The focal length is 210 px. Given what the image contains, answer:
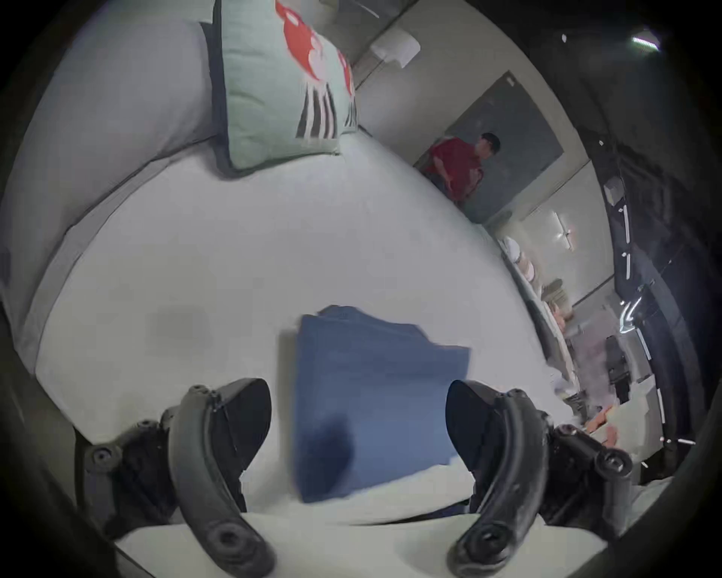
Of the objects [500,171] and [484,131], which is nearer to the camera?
[484,131]

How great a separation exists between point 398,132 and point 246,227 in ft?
8.893

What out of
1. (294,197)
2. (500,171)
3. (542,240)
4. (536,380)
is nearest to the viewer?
(294,197)

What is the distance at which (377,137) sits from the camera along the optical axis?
7.190 feet

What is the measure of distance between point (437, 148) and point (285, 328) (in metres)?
1.973

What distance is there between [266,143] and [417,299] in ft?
1.132

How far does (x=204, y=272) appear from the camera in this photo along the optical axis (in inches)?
6.66

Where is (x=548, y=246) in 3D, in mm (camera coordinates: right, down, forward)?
(3408, -792, 2862)

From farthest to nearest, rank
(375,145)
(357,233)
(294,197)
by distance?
(375,145) → (357,233) → (294,197)

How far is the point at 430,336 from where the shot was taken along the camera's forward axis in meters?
0.321

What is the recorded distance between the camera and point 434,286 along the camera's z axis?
0.415 meters

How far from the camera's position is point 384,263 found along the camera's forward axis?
13.66 inches

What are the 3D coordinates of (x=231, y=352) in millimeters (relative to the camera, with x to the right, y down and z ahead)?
(-110, 53, 155)

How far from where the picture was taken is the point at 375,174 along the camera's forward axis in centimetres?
60.0

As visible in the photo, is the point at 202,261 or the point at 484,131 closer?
the point at 202,261

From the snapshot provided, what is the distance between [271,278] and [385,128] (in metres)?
2.725

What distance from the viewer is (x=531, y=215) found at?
2.622m

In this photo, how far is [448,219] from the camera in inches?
34.29

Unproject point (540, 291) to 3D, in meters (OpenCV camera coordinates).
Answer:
(3.221, 0.021, 2.984)

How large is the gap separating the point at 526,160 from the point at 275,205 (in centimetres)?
349.7

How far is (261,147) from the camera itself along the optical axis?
0.808 ft

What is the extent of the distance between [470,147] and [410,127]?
1013 millimetres

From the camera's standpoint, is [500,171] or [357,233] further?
[500,171]
